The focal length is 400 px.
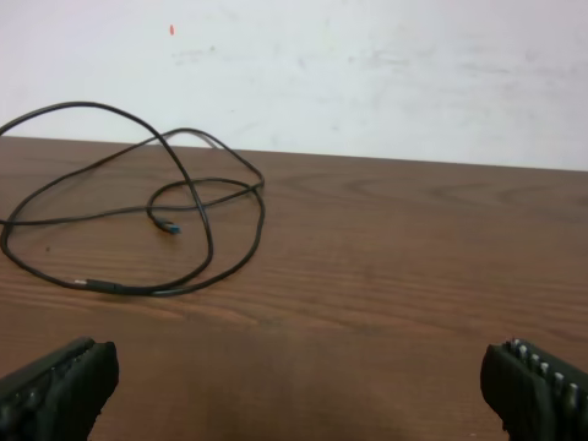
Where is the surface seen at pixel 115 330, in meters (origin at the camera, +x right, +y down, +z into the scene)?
(-0.137, 0.085, 0.308)

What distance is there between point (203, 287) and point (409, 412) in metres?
0.194

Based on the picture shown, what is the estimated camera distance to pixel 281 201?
49.0 cm

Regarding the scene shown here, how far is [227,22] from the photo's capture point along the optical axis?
1.732ft

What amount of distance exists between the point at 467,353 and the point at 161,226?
31.8 cm

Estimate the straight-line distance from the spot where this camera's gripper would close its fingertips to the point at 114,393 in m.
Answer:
0.220

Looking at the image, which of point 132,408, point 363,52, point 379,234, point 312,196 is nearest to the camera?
point 132,408

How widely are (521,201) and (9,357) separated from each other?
56.5cm

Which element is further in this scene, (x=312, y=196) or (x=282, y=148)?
(x=282, y=148)

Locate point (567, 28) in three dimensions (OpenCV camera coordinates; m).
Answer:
(0.356, -0.249, 0.504)

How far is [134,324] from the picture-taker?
31.4 cm

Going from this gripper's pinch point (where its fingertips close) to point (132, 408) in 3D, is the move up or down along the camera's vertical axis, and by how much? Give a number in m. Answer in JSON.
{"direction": "down", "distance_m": 0.086}

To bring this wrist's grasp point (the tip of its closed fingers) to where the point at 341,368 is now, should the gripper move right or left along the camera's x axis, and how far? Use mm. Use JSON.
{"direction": "right", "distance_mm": 33}

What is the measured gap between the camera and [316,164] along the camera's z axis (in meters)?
0.580

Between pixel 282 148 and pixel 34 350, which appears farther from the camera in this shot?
pixel 282 148

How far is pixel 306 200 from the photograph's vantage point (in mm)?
492

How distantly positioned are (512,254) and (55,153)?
0.618m

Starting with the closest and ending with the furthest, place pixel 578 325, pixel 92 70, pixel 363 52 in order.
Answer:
1. pixel 578 325
2. pixel 363 52
3. pixel 92 70

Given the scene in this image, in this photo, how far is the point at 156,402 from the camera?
0.258m

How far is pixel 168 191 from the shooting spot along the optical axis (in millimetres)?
500

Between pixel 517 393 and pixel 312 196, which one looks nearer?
pixel 517 393

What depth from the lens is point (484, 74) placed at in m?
0.538

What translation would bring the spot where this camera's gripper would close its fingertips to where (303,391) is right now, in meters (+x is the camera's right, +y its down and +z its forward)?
(0.005, 0.082, 0.174)

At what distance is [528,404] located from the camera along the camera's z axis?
3.20 inches

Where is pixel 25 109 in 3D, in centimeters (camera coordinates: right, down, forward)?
(-40.9, -16.9, 60.9)

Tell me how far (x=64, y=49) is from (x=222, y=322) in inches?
18.93

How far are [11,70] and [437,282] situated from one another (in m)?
0.645
